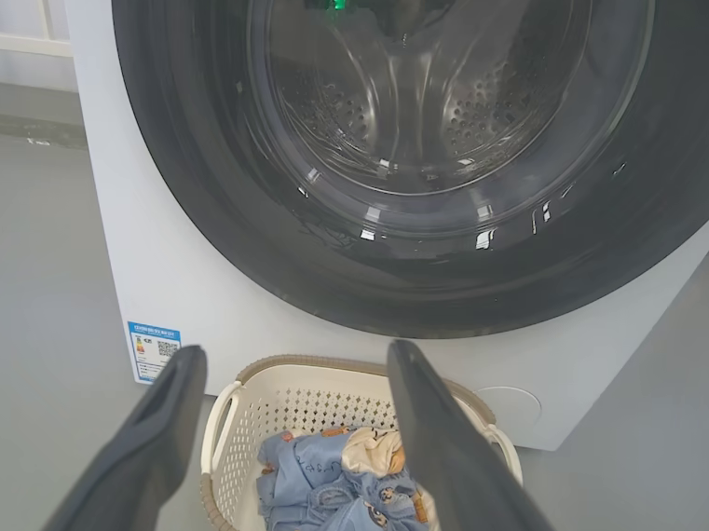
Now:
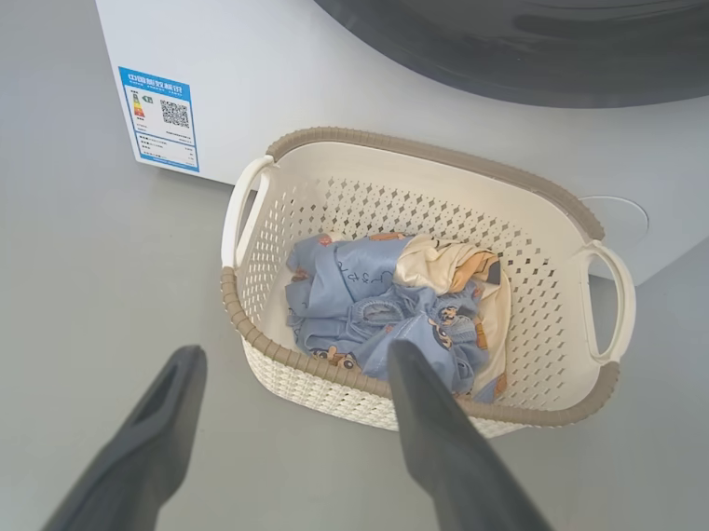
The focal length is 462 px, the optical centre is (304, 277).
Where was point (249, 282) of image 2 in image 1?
[224, 481]
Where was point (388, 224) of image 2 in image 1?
[338, 419]
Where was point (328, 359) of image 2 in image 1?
out of view
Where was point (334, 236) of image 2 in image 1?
[295, 432]
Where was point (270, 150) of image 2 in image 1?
[239, 377]
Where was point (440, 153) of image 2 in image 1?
[367, 364]
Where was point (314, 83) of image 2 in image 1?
[270, 323]
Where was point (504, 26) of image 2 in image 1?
[384, 294]
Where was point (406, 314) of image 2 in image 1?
[355, 496]
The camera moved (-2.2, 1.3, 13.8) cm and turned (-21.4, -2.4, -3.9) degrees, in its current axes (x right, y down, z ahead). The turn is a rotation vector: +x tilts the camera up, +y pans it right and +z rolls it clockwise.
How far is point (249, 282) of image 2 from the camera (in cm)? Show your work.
In image 1: (224, 481)
Lens distortion: small
Corrected for the turn = (224, 481) rotated by (21.4, 2.4, 3.9) degrees = (243, 291)
Disparity in y = 291 - 282 = 9 px, too small to triangulate
Depth by eye ≈ 36.2 cm
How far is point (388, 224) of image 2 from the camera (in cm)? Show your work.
In image 1: (338, 419)
Lens distortion: small
Corrected for the turn = (338, 419) rotated by (21.4, 2.4, 3.9) degrees = (352, 245)
Disparity in x = 352 - 388 = -36 px
Pixels from centre = 352 - 304 = 48 px
Depth = (focal length × move right - pixels from centre × move ahead) / disparity = (462 × (-2.2) - 48 × 13.8) / (-36) = (-1016.4 - 662.4) / (-36) = -1678.8 / (-36) = 46.6 cm
